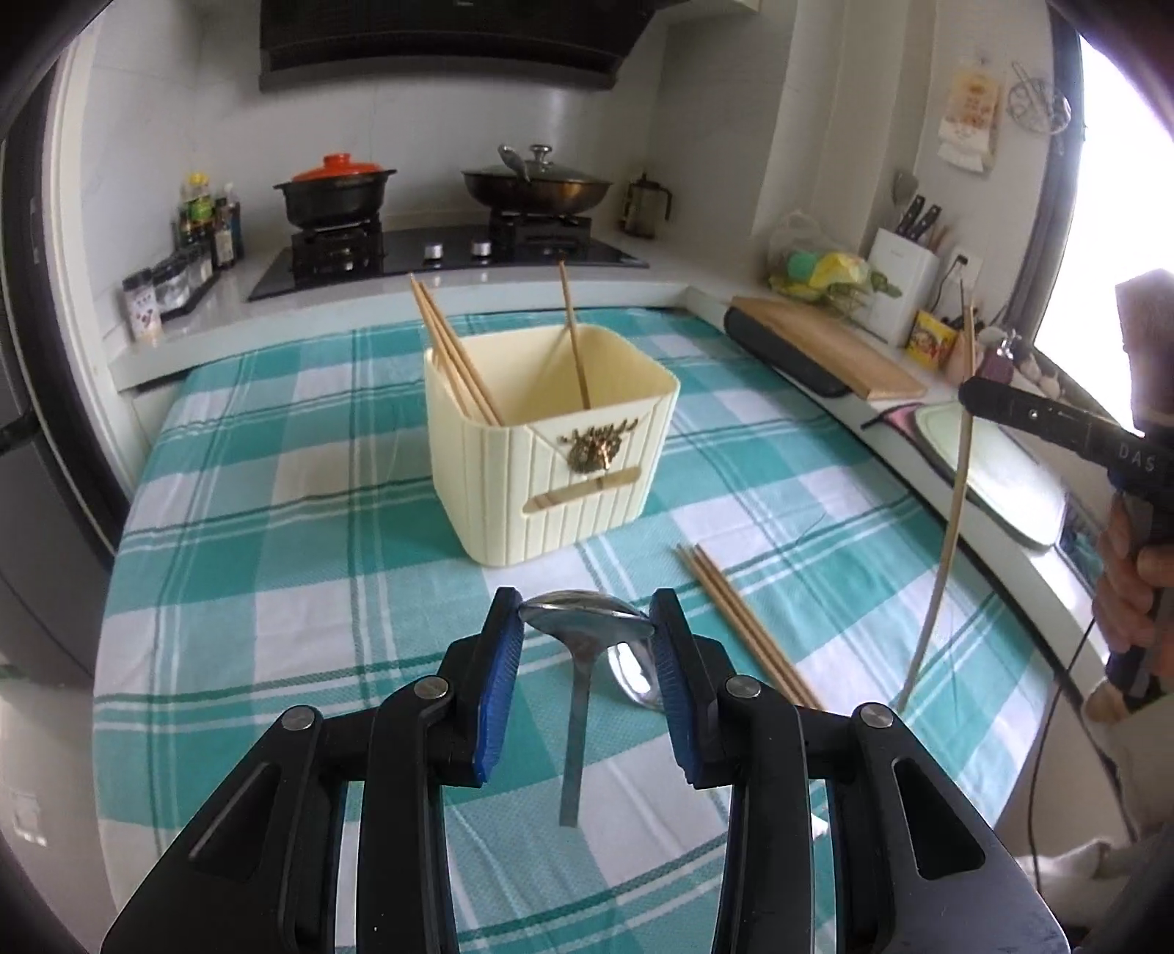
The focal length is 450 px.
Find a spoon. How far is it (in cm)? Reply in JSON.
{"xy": [585, 621], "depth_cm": 12.2}
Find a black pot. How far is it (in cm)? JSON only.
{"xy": [340, 200], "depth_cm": 60.8}
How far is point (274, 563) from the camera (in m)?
0.287
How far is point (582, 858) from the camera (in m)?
0.181
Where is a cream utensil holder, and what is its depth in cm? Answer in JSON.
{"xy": [511, 492], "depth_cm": 27.7}
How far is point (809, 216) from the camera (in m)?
0.825
